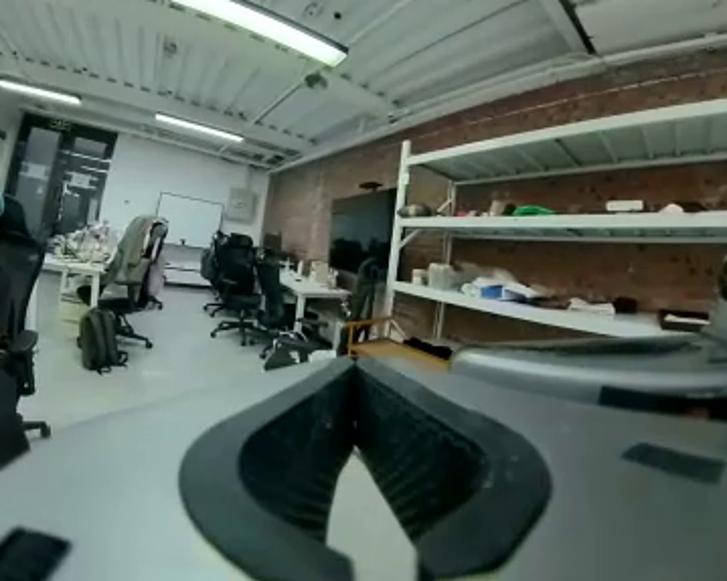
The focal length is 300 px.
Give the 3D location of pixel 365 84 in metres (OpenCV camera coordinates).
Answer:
(0.034, -2.060, 2.588)

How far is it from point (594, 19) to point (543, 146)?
80.6 cm

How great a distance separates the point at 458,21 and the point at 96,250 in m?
3.478

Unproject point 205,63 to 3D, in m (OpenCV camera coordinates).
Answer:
(-1.637, -2.221, 2.288)

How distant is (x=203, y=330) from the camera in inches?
135.85

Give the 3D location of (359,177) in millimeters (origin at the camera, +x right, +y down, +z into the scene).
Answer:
(-44, -1328, 3403)

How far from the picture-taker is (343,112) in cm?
330.5

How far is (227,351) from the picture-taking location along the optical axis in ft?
9.960

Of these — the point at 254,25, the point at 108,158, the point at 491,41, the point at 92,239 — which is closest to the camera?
the point at 254,25

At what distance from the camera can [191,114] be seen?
10.878 feet

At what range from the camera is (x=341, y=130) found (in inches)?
152.60

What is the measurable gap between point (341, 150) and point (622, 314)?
354.0cm

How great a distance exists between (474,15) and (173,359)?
3.698 m

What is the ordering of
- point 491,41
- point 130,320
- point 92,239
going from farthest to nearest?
point 130,320 > point 92,239 > point 491,41

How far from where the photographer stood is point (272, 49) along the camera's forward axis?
2.013 m

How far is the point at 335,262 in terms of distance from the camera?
9.786 feet

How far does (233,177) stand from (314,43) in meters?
3.648

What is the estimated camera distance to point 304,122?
3.733 meters

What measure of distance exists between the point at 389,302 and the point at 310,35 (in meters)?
1.810

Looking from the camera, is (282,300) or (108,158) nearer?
(282,300)

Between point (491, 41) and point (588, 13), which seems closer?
point (588, 13)

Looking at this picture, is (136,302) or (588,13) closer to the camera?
(588,13)

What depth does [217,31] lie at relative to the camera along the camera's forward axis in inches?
67.24
